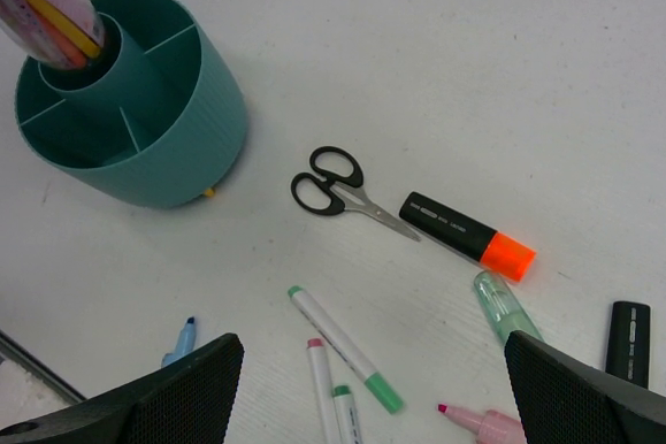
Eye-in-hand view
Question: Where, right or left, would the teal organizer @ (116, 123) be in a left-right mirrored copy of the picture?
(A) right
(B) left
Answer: A

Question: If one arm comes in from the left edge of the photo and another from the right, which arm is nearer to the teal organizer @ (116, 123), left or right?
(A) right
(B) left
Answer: B

